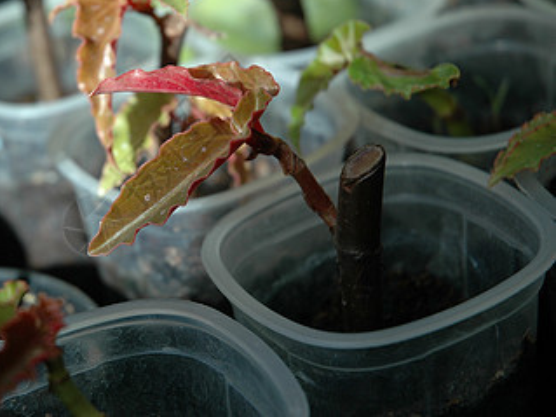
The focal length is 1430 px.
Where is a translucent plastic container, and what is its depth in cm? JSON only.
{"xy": [190, 222], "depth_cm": 46.4}
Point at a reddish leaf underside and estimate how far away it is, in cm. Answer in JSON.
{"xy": [185, 147], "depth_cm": 40.0}
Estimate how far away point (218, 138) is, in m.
0.402
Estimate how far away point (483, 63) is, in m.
0.532
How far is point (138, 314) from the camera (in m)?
0.416
